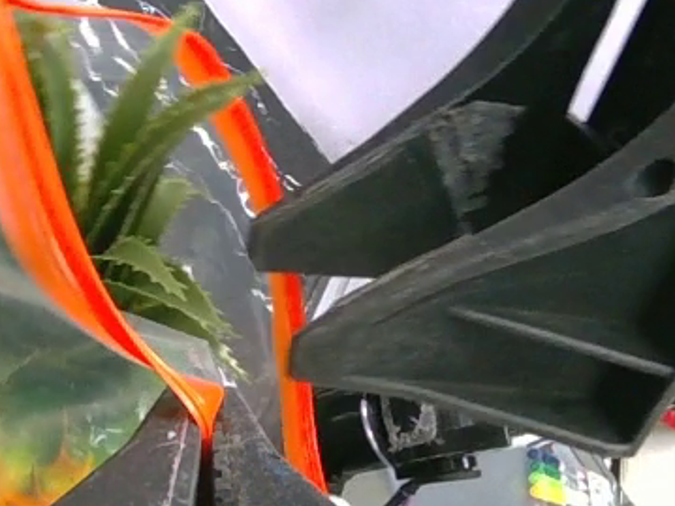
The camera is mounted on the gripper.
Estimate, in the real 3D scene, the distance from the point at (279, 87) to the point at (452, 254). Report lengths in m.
0.559 metres
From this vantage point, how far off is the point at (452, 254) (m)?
0.172 metres
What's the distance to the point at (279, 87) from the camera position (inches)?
27.9 inches
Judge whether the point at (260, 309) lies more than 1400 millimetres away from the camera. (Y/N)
N
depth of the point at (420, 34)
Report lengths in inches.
26.9 inches
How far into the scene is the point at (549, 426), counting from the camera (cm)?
18.9 centimetres
